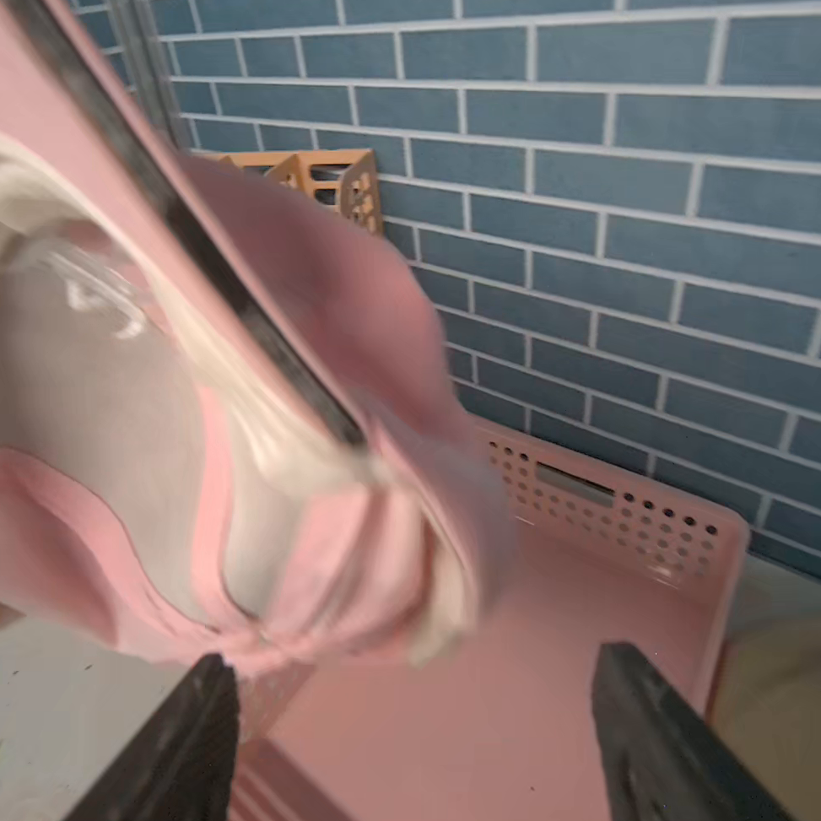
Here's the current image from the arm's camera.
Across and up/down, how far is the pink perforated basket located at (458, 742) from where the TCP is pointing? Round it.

1 inch to the right, 12 inches down

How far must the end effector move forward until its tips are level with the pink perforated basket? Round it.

7 inches

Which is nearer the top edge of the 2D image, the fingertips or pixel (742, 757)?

the fingertips

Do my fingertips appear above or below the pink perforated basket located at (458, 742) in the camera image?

above

